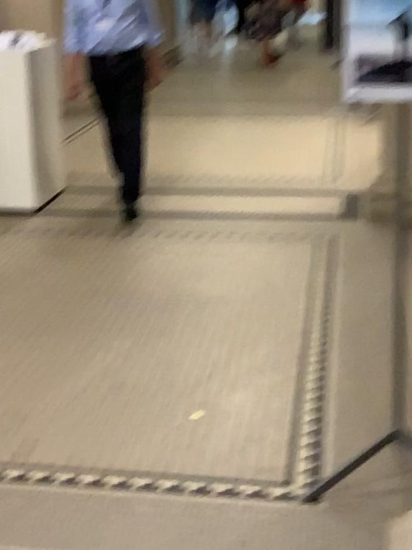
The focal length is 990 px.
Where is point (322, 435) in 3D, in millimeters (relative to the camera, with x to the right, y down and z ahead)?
(361, 495, 3174)

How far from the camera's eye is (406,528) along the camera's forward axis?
2.22 m

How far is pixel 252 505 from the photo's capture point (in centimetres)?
280

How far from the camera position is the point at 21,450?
3.13 meters

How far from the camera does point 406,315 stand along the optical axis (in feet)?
13.4

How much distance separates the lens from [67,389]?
3.56 metres

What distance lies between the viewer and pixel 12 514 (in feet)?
9.10

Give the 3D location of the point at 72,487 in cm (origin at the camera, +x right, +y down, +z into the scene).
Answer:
(-38, 60, 291)

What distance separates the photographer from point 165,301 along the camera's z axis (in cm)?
441

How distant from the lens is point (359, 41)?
2.60 metres

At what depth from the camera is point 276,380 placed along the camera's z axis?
3598 millimetres
